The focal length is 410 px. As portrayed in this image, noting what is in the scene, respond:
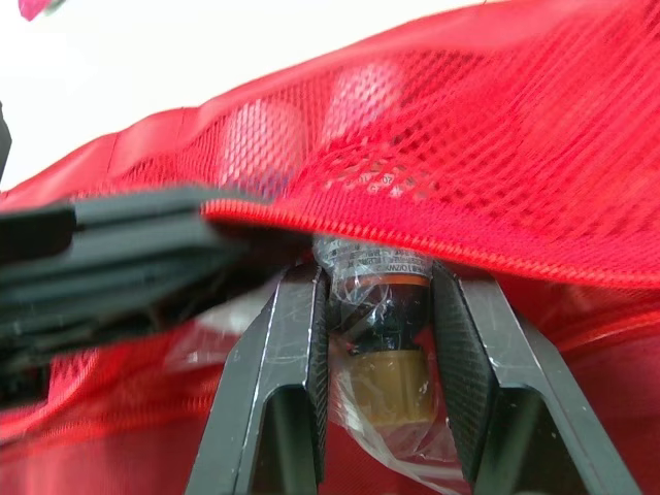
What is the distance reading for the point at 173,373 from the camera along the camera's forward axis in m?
0.114

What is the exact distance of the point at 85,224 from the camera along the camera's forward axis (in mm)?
81

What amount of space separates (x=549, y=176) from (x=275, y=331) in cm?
7.0

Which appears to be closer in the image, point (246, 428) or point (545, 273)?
point (246, 428)

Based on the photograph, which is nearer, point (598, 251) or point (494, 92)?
point (598, 251)

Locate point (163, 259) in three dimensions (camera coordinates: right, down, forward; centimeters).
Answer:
(-3.4, 0.3, 8.1)

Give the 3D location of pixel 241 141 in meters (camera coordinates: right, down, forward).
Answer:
(-0.030, -0.035, 0.137)

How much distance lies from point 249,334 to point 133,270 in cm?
3.0

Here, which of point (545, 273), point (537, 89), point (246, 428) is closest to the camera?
point (246, 428)

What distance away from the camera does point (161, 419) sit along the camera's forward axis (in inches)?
4.64

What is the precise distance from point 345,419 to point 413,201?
4.9 centimetres

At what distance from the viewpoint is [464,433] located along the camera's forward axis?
68 mm

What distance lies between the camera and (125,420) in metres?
0.120

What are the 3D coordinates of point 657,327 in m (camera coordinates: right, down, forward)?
(0.067, 0.017, 0.080)

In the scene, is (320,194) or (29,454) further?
(29,454)

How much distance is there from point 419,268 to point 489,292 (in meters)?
0.015

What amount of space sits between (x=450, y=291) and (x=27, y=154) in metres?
0.286

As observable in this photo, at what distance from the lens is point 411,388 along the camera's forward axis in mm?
79

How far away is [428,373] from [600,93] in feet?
0.277

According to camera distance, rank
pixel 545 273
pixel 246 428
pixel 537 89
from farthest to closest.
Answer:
1. pixel 537 89
2. pixel 545 273
3. pixel 246 428

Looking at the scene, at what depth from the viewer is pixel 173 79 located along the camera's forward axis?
235 mm

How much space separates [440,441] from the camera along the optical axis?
8.7cm

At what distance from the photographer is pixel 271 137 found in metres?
0.132
